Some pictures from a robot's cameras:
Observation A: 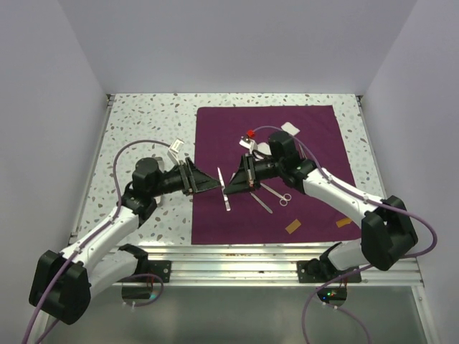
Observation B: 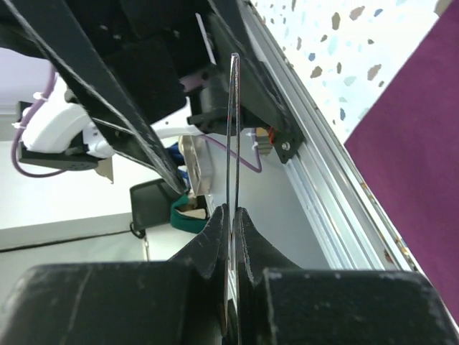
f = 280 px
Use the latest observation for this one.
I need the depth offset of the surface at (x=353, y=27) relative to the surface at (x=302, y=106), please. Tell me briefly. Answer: Something like -4.2 inches.
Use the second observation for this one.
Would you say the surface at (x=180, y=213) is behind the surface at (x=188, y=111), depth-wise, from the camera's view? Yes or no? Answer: yes
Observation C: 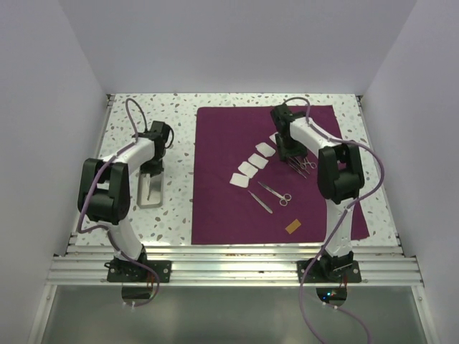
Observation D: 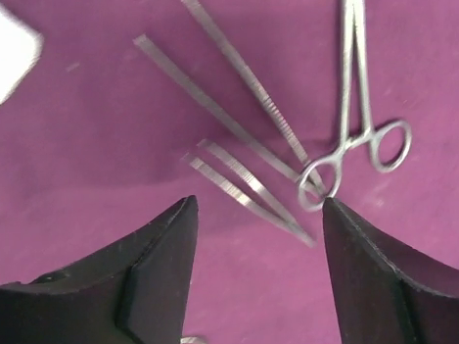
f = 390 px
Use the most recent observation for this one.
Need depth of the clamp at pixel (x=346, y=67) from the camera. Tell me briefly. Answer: 6.1 inches from the camera.
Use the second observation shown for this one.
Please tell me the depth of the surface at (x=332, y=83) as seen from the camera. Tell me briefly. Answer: 14.4 inches or so.
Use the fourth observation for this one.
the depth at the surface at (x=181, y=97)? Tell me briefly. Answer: Roughly 5.8 inches from the viewpoint.
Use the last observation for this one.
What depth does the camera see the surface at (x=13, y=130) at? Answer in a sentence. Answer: That's 5.5 inches.
